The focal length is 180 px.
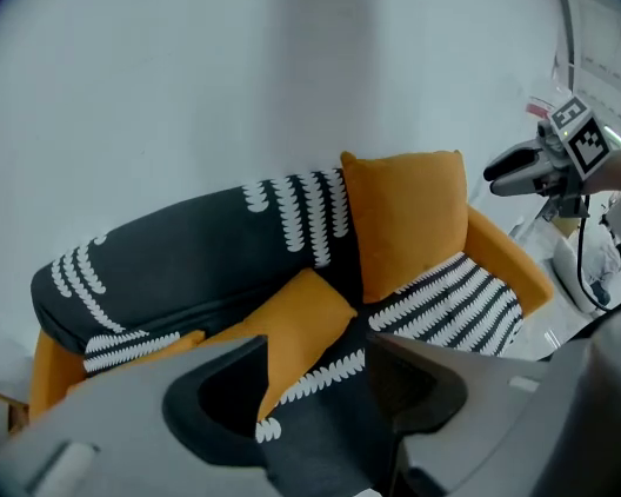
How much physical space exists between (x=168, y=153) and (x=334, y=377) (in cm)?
59.4

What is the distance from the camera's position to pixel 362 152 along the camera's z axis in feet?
1.50

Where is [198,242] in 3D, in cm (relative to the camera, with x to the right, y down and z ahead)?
(-24.7, -1.4, 35.7)

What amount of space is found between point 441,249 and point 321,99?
557mm

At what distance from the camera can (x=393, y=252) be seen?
419mm

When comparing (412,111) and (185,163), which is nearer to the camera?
(185,163)

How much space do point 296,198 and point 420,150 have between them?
0.50 meters

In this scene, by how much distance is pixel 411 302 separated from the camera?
1.534 feet

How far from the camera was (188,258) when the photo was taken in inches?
14.19

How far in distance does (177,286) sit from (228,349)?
425 mm

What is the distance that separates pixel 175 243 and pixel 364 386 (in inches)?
20.79

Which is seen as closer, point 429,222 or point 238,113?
point 238,113

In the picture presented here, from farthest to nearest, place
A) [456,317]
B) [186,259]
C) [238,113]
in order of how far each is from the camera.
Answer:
1. [456,317]
2. [186,259]
3. [238,113]

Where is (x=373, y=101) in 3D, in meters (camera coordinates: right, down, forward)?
(0.157, -0.376, 0.362)

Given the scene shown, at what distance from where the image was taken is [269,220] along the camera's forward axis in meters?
0.40

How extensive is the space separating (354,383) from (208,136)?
0.61 m

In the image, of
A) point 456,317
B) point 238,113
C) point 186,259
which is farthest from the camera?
point 456,317

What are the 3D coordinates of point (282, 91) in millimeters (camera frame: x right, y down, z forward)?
(-59, -316, 288)

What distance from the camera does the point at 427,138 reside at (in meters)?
0.50

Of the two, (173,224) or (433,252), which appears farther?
(433,252)

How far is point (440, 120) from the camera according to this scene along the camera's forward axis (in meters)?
0.46

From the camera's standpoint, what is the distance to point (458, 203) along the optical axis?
481 mm

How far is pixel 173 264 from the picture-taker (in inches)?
13.80
